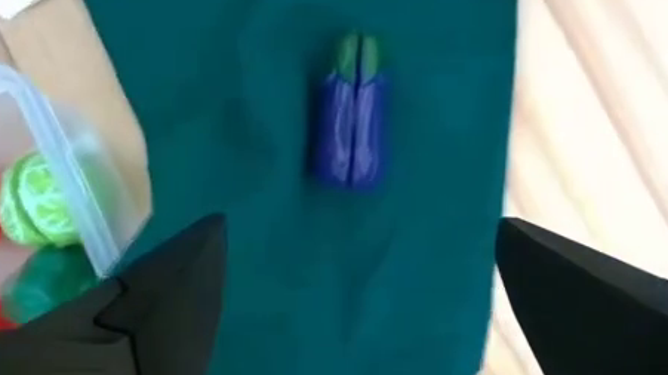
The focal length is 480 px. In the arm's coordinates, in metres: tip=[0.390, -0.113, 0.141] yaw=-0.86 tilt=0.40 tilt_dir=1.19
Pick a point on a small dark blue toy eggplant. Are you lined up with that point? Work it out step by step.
Small dark blue toy eggplant: at (350, 126)
Spot straight below the gripper: (383, 191)
Gap right in the image ≈ -0.014 m
Gap up in the image ≈ 0.031 m
Image right, in the arm's axes = (cos(yaw), sin(yaw)) = (cos(-0.86), sin(-0.86)) = (0.652, -0.758)
Image up, in the arm's axes = (-sin(yaw), cos(yaw)) = (0.758, 0.652)
Move = gap right * image right + gap up * image up = -0.014 * (0.652, -0.758) + 0.031 * (0.758, 0.652) = (0.014, 0.031) m
New position = tip + move = (0.390, -0.113) + (0.014, 0.031) = (0.404, -0.082) m
Length of the move = sqrt(0.014^2 + 0.031^2) = 0.034 m
Lined up (within 0.02 m)? 0.034 >= 0.02, so no
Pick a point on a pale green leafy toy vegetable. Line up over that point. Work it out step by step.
Pale green leafy toy vegetable: at (40, 199)
Spot straight below the gripper: (383, 191)
Gap right in the image ≈ -0.158 m
Gap up in the image ≈ -0.004 m
Image right, in the arm's axes = (cos(yaw), sin(yaw)) = (cos(-0.86), sin(-0.86)) = (0.652, -0.758)
Image up, in the arm's axes = (-sin(yaw), cos(yaw)) = (0.758, 0.652)
Move = gap right * image right + gap up * image up = -0.158 * (0.652, -0.758) + (-0.004) * (0.758, 0.652) = (-0.106, 0.117) m
New position = tip + move = (0.390, -0.113) + (-0.106, 0.117) = (0.284, 0.004) m
Length of the move = sqrt((-0.106)^2 + 0.117^2) = 0.158 m
Already lined up (within 0.02 m)? 0.158 >= 0.02, so no
